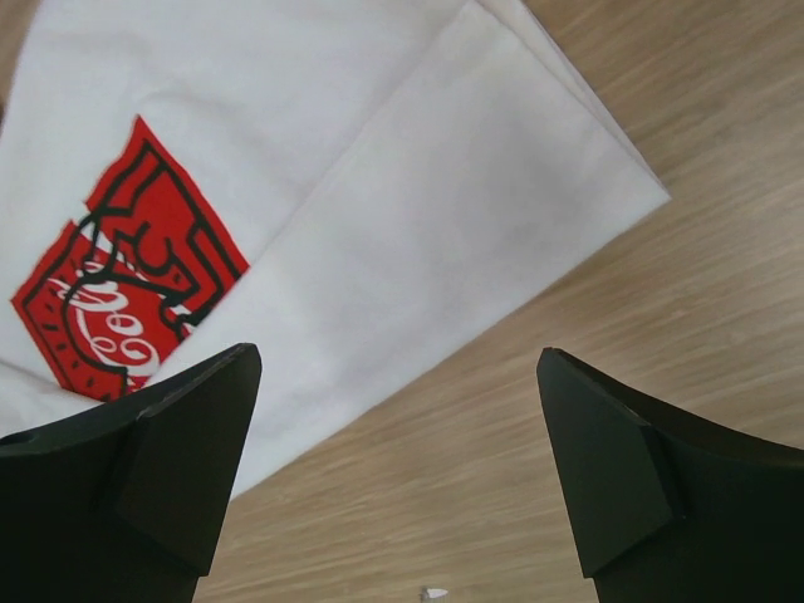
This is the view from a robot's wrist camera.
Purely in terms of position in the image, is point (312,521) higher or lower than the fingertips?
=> lower
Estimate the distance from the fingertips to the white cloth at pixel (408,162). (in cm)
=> about 15 centimeters
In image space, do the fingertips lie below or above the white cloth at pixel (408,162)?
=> below
